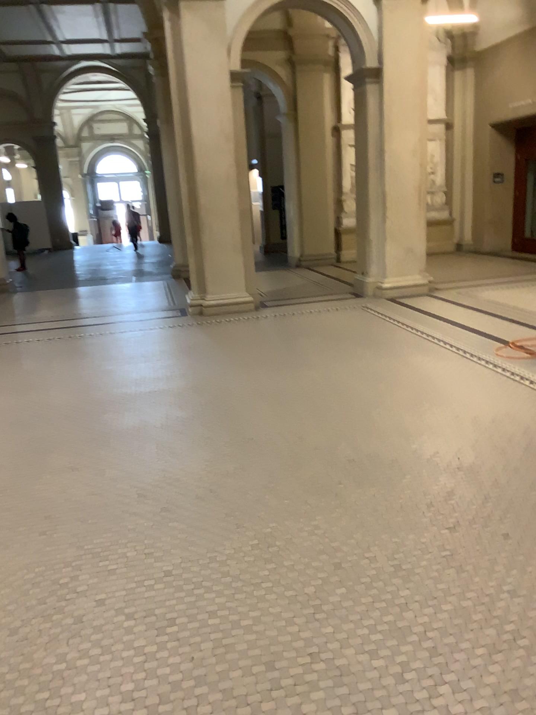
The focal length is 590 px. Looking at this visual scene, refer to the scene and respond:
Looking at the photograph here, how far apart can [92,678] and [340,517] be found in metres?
1.35

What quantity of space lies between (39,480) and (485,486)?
8.28 feet

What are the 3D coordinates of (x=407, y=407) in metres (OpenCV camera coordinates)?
(1.03, 0.42, 4.32)

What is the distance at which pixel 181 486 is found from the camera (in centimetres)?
333

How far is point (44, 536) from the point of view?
2889 mm

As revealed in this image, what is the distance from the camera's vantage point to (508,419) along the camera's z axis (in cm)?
399

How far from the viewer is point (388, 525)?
281 centimetres

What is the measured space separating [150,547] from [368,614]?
106 cm

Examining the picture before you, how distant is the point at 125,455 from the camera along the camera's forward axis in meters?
3.78

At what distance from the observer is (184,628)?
220 centimetres

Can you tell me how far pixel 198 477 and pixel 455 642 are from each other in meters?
1.74

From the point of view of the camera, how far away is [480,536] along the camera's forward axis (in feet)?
8.77

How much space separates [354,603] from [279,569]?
0.37m

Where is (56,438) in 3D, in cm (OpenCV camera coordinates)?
(-146, 62, 411)

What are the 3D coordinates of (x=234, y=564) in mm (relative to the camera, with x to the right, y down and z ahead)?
(-140, 930, 2570)

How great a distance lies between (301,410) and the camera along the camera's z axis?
4.40m

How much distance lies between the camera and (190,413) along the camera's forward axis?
14.6 ft

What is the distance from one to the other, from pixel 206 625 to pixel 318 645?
42 centimetres
